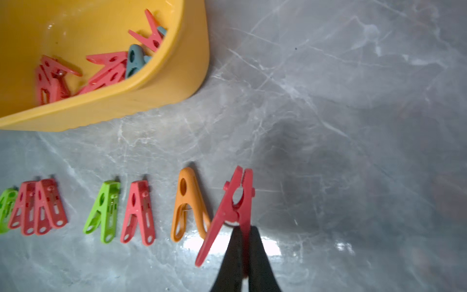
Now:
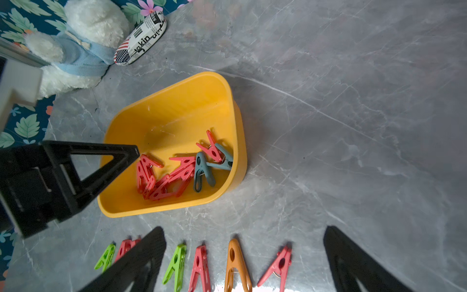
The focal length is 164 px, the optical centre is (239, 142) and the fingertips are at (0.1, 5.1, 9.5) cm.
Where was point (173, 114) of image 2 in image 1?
out of view
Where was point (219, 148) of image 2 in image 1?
[162, 32]
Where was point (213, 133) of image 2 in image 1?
[158, 18]
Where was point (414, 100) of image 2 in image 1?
out of view
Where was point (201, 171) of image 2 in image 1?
[135, 70]
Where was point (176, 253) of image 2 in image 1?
[103, 191]
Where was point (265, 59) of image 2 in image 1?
out of view
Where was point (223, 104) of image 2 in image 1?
out of view
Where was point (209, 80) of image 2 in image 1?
out of view
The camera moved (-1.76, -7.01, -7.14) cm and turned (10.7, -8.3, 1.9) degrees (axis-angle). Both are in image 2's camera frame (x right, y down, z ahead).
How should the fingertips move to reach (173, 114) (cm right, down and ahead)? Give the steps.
Match in image 1: out of view, so can't triangulate
Estimated depth: about 29.9 cm
Right of the camera: about -12.1 cm
Down from the camera: about -4.8 cm
Offset = (right, down, depth) - fingertips = (-12.1, -4.8, 29.9) - (0.1, 5.1, 9.5) = (-12.2, -9.9, 20.4) cm
Would closing now pinch that exact spot? no
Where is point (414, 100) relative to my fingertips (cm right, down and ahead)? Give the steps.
Match in image 1: out of view, so can't triangulate
Estimated depth: about 18.6 cm
Right of the camera: about 20.0 cm
Down from the camera: about -4.4 cm
Offset = (right, down, depth) - fingertips = (20.0, -4.4, 18.6) - (0.1, 5.1, 9.5) = (19.9, -9.5, 9.1) cm
Would closing now pinch that exact spot? no
